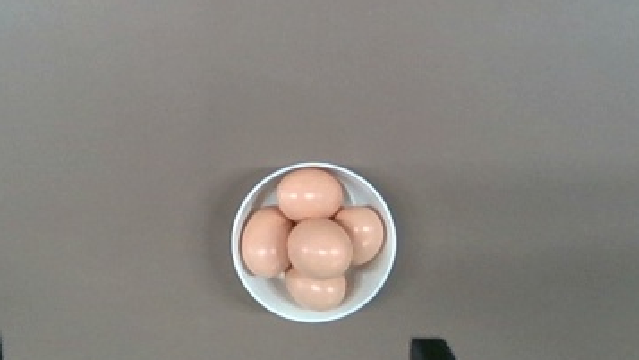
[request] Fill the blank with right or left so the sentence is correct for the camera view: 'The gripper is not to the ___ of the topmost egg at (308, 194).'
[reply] Right
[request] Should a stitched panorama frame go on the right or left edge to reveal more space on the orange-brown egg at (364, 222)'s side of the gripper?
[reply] Right
